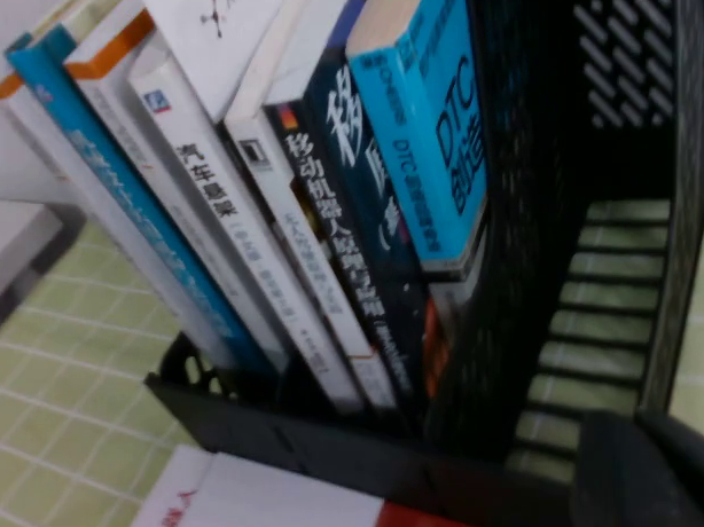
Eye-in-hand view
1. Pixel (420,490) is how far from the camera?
Around 319 millimetres
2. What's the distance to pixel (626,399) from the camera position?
Around 376 millimetres
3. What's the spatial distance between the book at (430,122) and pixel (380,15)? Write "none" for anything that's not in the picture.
Around 45 millimetres
